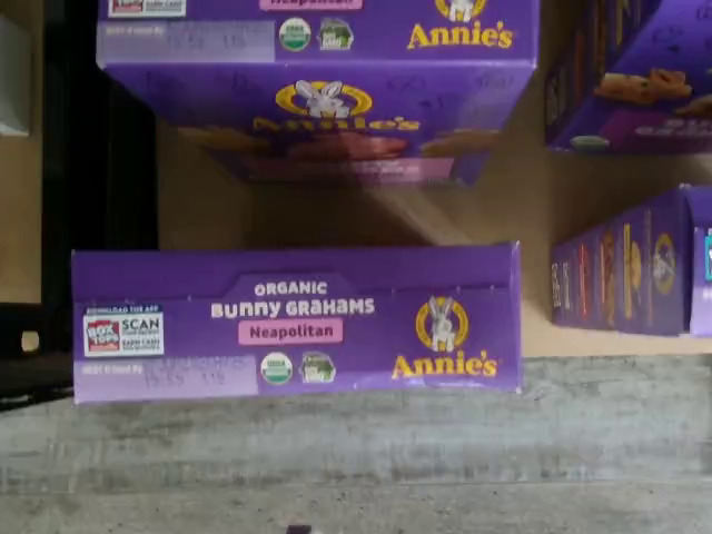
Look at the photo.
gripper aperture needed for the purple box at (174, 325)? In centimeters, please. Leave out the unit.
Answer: 4.2
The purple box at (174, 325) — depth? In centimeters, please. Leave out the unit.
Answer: 20.3
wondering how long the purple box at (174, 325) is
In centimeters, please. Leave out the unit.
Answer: 13.4
